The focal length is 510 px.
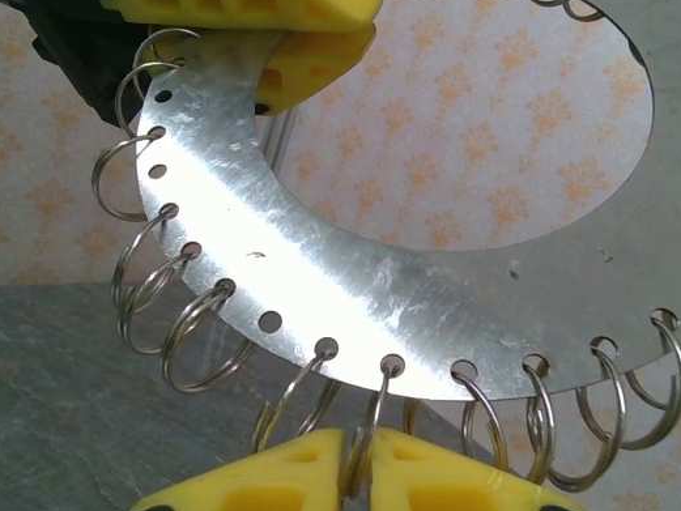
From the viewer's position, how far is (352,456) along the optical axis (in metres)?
0.080

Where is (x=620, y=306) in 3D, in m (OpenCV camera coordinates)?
(0.047, 0.009, 0.084)

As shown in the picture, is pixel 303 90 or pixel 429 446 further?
pixel 303 90

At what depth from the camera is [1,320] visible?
1.849 feet

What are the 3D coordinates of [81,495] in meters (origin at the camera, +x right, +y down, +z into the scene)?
(-0.196, 0.183, 0.389)

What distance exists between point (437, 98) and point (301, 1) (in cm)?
63.7

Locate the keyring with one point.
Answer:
(456,297)

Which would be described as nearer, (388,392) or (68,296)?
(388,392)

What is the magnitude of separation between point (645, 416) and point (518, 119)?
0.376 m

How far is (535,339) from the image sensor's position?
8.3 cm

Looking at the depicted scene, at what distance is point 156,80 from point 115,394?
1.513ft

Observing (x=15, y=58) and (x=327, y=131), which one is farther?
(x=327, y=131)

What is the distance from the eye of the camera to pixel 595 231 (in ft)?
0.297

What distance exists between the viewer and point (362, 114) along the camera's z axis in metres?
0.804

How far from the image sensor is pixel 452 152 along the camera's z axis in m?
0.700

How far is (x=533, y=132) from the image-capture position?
62.7 cm

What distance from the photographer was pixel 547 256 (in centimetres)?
8.9

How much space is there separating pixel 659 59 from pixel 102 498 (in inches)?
17.51
